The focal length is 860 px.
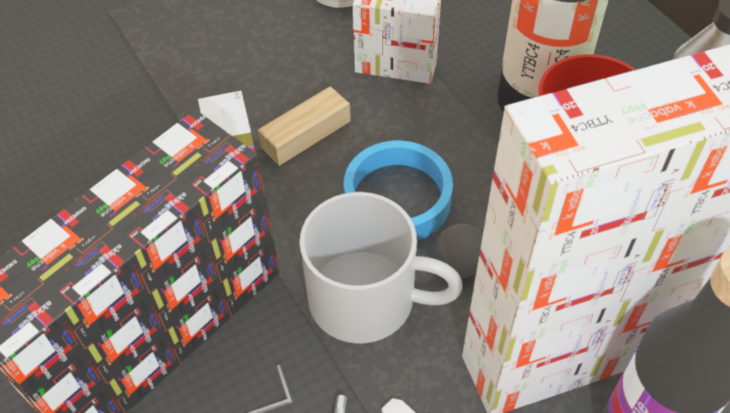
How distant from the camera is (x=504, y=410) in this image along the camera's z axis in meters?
0.623

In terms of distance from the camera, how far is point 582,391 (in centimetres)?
63.6

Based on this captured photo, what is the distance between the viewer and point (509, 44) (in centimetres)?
74.2

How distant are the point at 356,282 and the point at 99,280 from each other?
0.230 meters

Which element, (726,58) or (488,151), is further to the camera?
(488,151)

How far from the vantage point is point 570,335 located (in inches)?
21.66

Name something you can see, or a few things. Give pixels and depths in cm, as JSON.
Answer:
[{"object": "mug", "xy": [363, 257], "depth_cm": 70.2}, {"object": "box", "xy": [397, 38], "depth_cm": 78.1}]

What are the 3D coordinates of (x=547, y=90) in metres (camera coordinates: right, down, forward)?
(0.150, -0.095, 0.706)

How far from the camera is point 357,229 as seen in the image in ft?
2.226

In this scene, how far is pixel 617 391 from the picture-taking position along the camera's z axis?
0.562m

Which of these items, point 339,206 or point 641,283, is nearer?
point 641,283

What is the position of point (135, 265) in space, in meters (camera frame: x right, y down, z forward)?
(-0.143, 0.037, 0.536)

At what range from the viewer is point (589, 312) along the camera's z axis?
532mm

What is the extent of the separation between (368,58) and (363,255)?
0.209m

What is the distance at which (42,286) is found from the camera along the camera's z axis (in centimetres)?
51.7

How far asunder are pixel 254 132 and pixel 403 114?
138 mm

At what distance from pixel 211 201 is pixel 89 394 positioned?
155 millimetres

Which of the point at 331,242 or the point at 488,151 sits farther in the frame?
the point at 488,151
